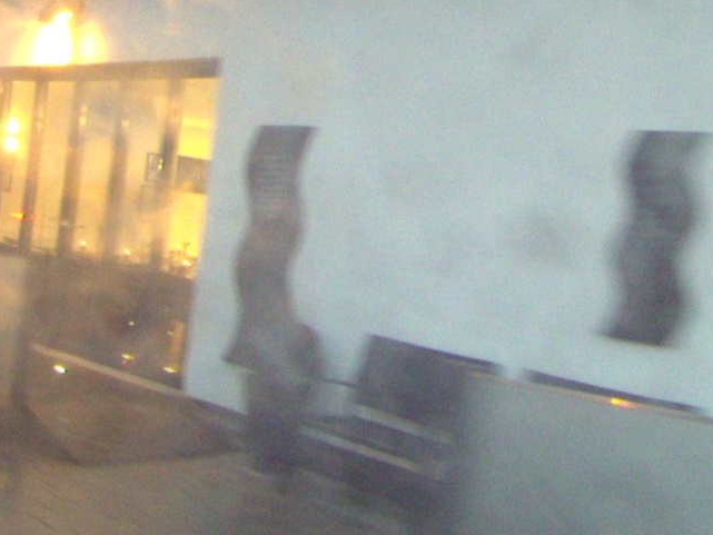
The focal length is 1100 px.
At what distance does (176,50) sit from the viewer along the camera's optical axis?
329 inches

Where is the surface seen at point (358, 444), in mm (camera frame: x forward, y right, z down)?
(6299, 26, 977)

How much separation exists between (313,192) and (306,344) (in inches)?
40.5

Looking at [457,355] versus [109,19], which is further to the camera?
[109,19]

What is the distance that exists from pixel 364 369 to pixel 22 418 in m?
2.12

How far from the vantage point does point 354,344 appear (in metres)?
6.79

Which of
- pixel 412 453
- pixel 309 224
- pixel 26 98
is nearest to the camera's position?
pixel 412 453

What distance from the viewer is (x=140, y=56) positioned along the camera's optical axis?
28.7 ft

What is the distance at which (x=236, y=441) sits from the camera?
7.23 metres

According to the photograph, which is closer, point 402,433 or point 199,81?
point 402,433

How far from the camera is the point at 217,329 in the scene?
7796mm

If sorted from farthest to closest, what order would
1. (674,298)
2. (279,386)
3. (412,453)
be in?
(279,386) > (412,453) > (674,298)

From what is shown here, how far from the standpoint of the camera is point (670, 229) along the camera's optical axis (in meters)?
5.21

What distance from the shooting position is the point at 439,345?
6246mm

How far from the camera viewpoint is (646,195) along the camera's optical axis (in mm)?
5351

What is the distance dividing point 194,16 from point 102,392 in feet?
8.93

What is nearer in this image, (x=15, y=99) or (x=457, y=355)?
(x=457, y=355)

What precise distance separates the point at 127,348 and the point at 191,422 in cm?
150

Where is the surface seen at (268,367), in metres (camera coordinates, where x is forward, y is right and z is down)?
(6.60, -0.51, 0.58)

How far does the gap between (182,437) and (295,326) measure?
142 cm

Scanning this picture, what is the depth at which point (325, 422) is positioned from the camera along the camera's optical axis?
6818 mm

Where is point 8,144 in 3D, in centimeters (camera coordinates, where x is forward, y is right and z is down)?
(1065, -328, -112)

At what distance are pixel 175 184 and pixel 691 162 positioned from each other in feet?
14.7
